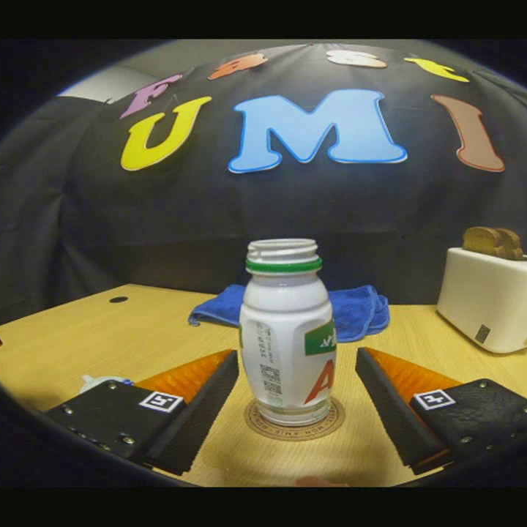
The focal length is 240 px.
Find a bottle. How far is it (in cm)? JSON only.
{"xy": [287, 333], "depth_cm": 12.5}
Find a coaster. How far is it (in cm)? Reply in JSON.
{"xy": [294, 424], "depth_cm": 16.2}
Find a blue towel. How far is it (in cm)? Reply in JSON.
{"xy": [356, 311], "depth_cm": 37.6}
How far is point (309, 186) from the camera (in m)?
0.426
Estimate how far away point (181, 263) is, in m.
0.552
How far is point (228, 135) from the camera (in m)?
0.428
